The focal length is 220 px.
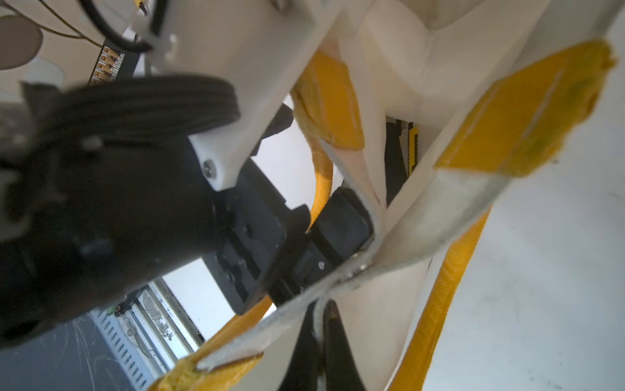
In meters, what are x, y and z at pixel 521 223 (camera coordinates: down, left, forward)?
(0.032, -0.239, 0.252)

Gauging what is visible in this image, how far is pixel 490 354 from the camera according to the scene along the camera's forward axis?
0.818ft

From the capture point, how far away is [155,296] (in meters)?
0.339

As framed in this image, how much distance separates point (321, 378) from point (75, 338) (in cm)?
51.7

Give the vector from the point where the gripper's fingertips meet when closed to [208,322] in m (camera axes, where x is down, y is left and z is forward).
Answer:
(0.126, 0.157, 0.227)

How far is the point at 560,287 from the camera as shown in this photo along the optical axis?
24.0 centimetres

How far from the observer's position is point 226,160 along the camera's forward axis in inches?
2.64

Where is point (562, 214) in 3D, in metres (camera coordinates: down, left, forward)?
(0.022, -0.278, 0.244)

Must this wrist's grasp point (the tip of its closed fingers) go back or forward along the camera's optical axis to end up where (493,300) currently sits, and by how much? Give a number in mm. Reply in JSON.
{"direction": "forward", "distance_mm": 157}

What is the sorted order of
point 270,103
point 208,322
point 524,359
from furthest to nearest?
point 208,322 > point 524,359 > point 270,103

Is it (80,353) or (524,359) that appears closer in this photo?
(524,359)

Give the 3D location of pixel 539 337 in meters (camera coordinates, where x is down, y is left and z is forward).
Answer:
(0.149, -0.249, 0.241)

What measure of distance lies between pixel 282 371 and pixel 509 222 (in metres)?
0.282

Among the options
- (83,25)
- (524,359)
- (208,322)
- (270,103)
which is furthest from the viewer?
(83,25)

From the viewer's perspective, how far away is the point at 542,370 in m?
0.238

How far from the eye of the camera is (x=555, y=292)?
0.241 m

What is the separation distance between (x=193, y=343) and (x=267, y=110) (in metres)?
0.381

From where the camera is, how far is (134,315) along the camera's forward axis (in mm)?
343

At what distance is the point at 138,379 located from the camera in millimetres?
333

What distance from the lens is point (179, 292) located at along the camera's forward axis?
336 mm

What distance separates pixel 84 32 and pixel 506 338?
33.46 inches

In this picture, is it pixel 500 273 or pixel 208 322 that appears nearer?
pixel 500 273

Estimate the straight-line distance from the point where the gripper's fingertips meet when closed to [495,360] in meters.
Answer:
0.285

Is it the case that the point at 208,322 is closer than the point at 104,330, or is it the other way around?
the point at 208,322

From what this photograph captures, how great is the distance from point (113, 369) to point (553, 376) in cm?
58.9

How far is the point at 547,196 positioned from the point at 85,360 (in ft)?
2.245

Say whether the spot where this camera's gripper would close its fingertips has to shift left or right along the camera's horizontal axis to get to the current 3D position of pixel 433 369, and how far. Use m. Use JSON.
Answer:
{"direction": "right", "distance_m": 0.142}
